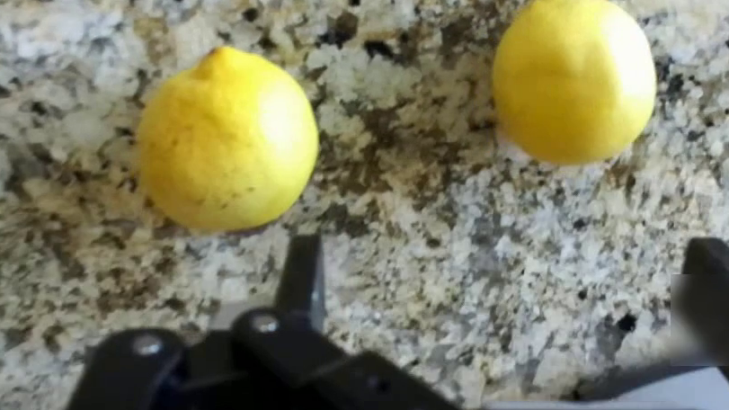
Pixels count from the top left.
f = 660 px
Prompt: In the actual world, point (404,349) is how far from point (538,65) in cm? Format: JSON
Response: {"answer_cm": 16.2}

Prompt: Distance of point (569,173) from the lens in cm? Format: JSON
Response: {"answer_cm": 29.4}

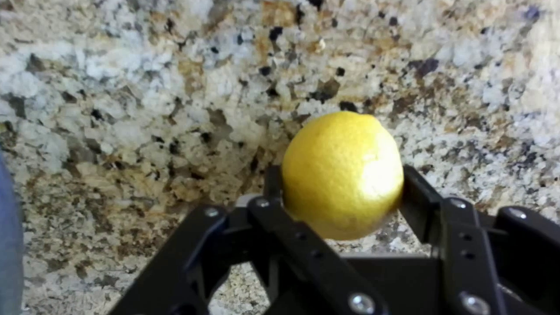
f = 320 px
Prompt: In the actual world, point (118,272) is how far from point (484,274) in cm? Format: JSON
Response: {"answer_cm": 21.9}

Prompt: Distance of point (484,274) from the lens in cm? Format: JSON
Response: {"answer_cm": 8.0}

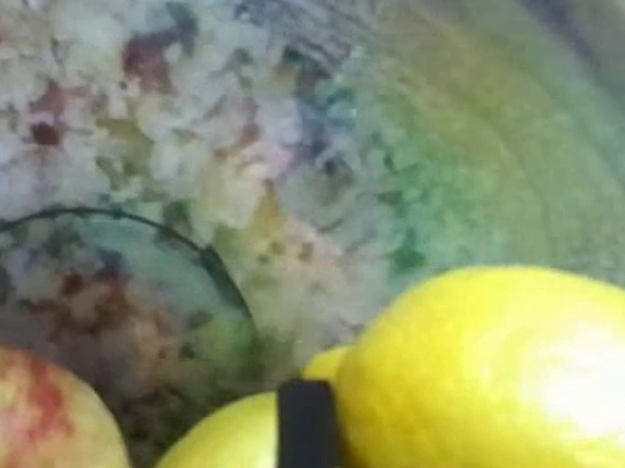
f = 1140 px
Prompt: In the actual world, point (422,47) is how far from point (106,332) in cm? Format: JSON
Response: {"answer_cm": 10.9}

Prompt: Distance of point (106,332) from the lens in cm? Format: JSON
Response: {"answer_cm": 29.7}

